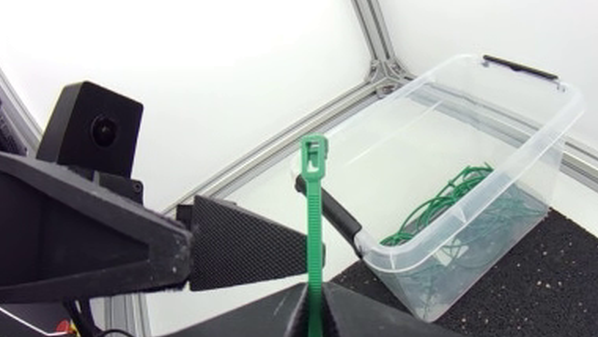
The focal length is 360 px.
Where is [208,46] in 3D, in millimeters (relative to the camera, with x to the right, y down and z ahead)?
(-174, -236, 646)

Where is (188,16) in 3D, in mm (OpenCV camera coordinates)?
(-208, -286, 606)

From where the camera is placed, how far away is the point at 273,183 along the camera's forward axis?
2.355ft

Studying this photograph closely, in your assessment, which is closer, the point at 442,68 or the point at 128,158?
the point at 128,158

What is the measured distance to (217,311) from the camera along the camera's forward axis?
505 millimetres

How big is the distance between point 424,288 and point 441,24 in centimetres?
48.4

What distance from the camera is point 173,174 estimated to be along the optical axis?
0.72m

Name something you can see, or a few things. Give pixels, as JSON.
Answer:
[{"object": "tie", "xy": [313, 230]}]

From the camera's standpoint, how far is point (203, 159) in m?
0.74

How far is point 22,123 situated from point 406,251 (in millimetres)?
658

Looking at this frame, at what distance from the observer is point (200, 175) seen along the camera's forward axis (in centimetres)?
74.8

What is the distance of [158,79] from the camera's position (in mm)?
632

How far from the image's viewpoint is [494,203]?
29.0cm

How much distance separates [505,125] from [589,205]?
0.549ft

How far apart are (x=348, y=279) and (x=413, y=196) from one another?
0.471ft

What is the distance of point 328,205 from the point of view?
11.64 inches

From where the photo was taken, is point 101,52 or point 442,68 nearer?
point 442,68

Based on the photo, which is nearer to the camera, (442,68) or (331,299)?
(331,299)
